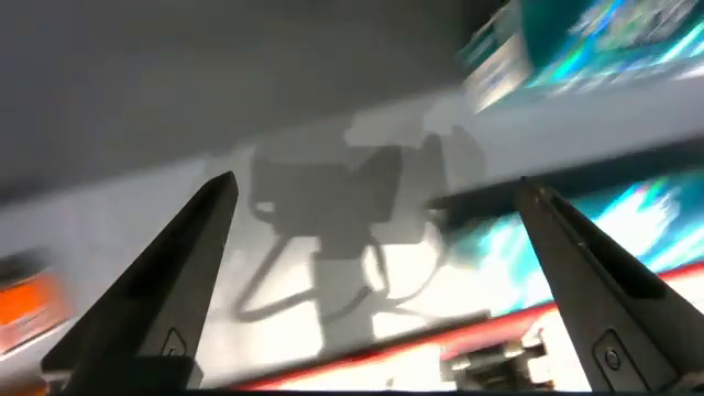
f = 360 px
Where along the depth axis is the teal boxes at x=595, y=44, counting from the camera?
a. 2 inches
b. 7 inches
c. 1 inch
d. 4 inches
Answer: b. 7 inches
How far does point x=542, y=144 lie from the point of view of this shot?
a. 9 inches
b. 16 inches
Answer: a. 9 inches
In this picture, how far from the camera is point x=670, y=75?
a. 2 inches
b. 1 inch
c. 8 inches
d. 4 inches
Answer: c. 8 inches
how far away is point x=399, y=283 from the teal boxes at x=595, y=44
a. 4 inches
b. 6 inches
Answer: b. 6 inches
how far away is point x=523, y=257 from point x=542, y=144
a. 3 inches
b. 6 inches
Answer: a. 3 inches
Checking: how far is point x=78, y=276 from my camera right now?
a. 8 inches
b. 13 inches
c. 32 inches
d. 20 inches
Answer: a. 8 inches
